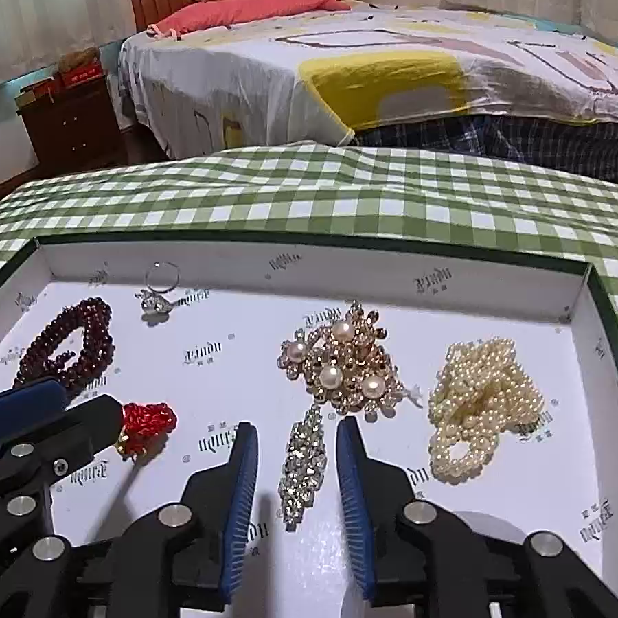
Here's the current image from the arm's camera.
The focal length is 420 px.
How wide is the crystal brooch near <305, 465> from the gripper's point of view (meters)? 0.015 meters
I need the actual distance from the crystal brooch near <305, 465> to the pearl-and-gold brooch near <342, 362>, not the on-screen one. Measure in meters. 0.044 meters
